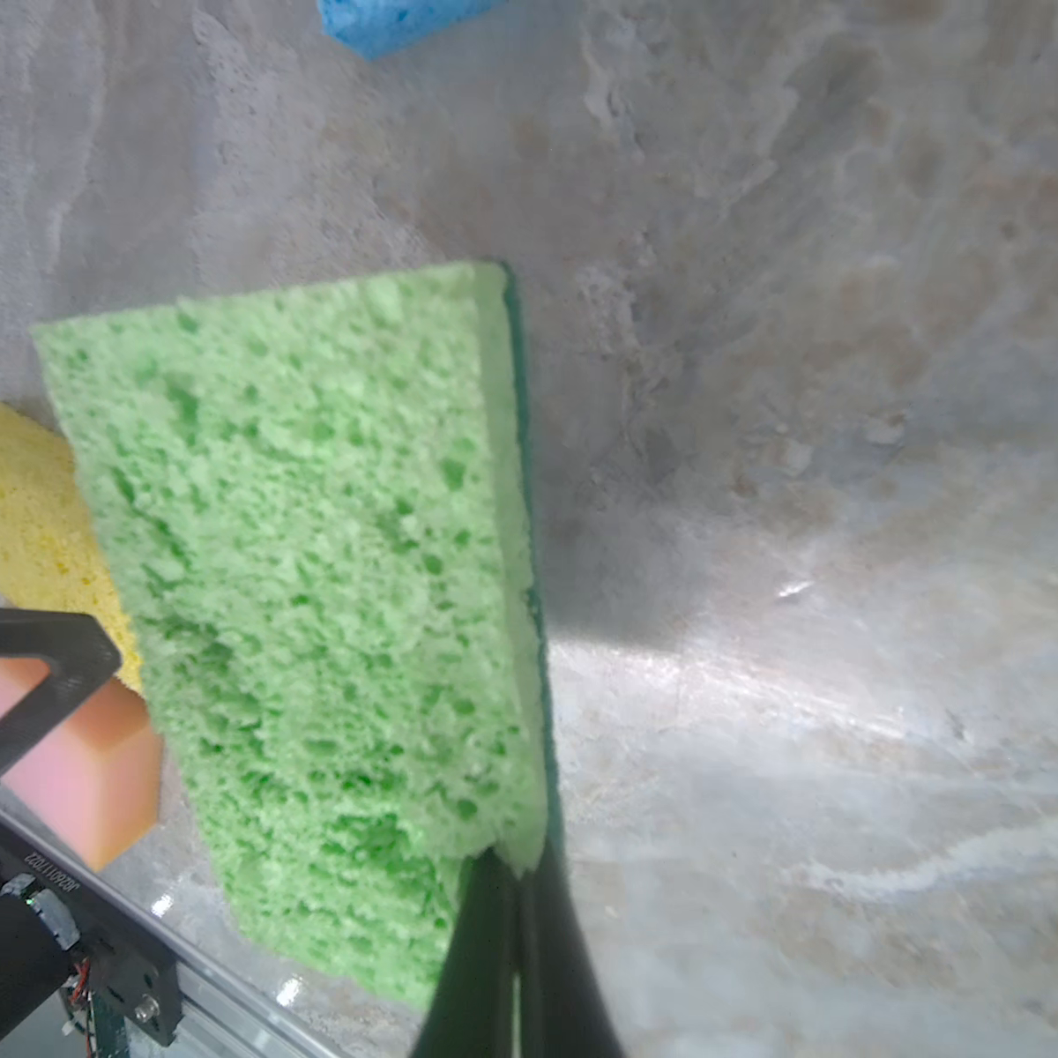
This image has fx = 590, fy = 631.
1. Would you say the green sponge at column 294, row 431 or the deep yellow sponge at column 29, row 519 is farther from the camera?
Of the pair the green sponge at column 294, row 431 and the deep yellow sponge at column 29, row 519, the one farther out is the deep yellow sponge.
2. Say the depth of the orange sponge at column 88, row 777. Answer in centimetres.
Seen from the camera, the orange sponge at column 88, row 777 lies at a depth of 24.3 cm.
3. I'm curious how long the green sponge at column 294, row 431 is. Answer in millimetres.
The estimated length of the green sponge at column 294, row 431 is 109 mm.
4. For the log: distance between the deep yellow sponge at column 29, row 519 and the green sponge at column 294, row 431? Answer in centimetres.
Taking depth into account, the deep yellow sponge at column 29, row 519 and the green sponge at column 294, row 431 are 23.0 cm apart.
